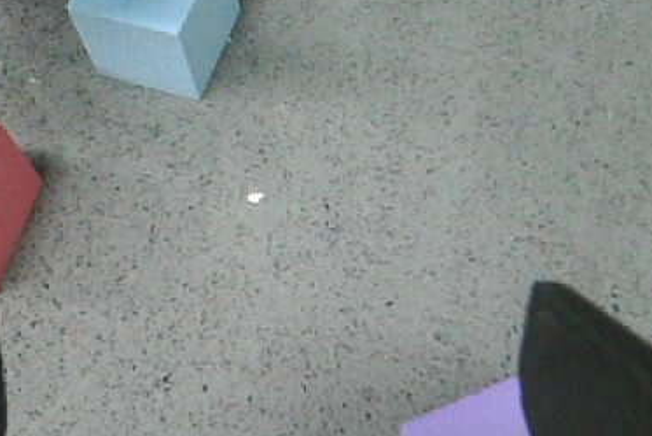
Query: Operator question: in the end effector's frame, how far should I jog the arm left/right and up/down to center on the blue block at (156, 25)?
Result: 50 mm to the left and 26 mm down
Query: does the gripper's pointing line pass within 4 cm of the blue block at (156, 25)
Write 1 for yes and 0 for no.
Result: 0
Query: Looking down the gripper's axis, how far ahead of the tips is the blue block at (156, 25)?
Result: 291 mm
